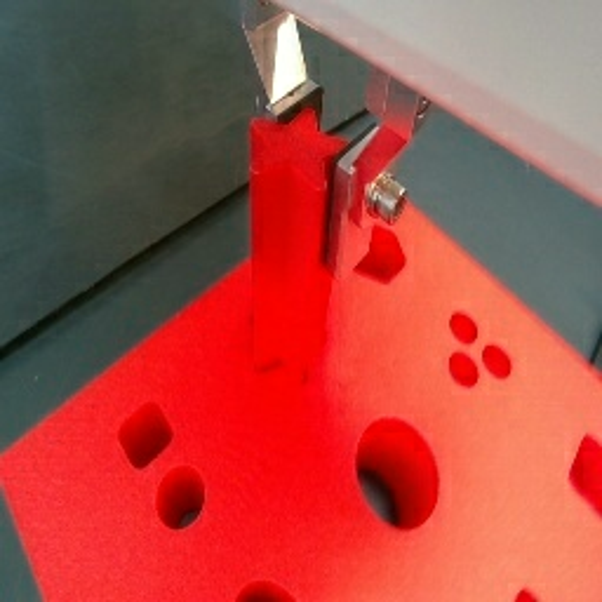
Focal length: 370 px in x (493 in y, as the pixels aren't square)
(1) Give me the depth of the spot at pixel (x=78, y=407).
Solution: Approx. 0.152 m
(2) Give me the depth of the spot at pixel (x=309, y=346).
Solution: Approx. 0.157 m
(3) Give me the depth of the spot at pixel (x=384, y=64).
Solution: Approx. 0.074 m
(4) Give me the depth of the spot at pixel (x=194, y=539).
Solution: Approx. 0.132 m
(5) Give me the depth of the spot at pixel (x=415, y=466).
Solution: Approx. 0.167 m
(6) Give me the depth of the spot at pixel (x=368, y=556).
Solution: Approx. 0.136 m
